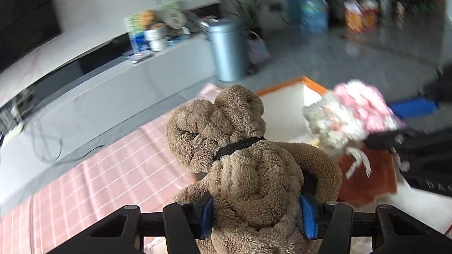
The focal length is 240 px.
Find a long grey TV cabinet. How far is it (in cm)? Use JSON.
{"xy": [113, 87], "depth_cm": 124.4}
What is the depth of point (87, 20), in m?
1.132
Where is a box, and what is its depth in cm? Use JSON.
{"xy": [292, 100], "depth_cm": 37.8}
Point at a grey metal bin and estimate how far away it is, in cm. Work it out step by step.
Pixel: (226, 48)
Edge pixels: (212, 54), (247, 46)
Size in pixels = sqrt((247 - 212)^2 + (54 - 46)^2) = 36 px
Actual size: about 23.1 cm
Depth = focal length * actual size / size in pixels = 240 * 23.1 / 36 = 154.0 cm
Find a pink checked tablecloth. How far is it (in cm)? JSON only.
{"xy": [106, 178], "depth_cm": 39.0}
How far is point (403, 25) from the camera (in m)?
2.478
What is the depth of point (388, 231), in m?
0.069
